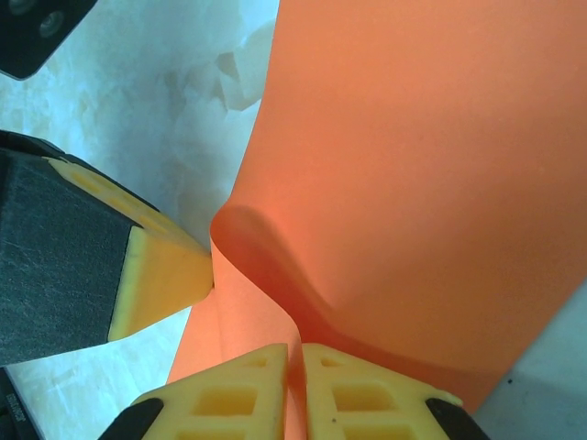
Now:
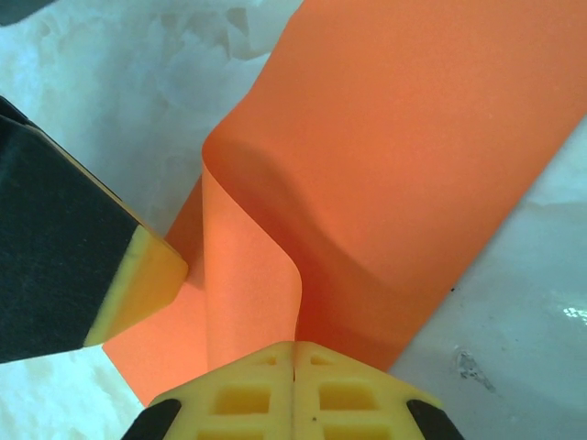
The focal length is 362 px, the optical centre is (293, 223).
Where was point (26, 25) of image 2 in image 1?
[70, 104]
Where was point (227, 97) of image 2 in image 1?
[231, 153]
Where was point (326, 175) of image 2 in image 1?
[338, 237]
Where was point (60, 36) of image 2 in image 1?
[94, 110]
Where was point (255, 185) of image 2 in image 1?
[269, 251]
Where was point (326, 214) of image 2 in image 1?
[344, 283]
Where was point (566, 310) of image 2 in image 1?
out of view
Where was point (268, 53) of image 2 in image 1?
[261, 99]
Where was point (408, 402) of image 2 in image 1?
on the gripper
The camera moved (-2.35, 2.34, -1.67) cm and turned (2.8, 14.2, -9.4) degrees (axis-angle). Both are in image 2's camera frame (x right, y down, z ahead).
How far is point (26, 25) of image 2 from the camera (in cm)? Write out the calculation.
Match in image 1: (70, 104)
Lens distortion: small
With the camera's turn undone = (70, 104) rotated by (-2.8, -14.2, 9.4) degrees = (-45, 52)
Shift in x = -45 - 26 = -71 px
Pixels from centre = -45 - 293 = -338 px
Depth = (focal length * move right - pixels from centre * move ahead) / shift = (362 * (-2.35) - (-338) * (-1.67)) / (-71) = (-850.7 - 564.46) / (-71) = -1415.16 / (-71) = 19.9 cm
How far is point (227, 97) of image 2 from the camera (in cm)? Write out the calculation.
Match in image 1: (231, 153)
Lens distortion: small
With the camera's turn undone = (231, 153) rotated by (-2.8, -14.2, 9.4) degrees = (146, 149)
Shift in x = 146 - 227 = -81 px
Pixels from centre = 146 - 293 = -147 px
Depth = (focal length * move right - pixels from centre * move ahead) / shift = (362 * (-2.35) - (-147) * (-1.67)) / (-81) = (-850.7 - 245.49) / (-81) = -1096.19 / (-81) = 13.5 cm
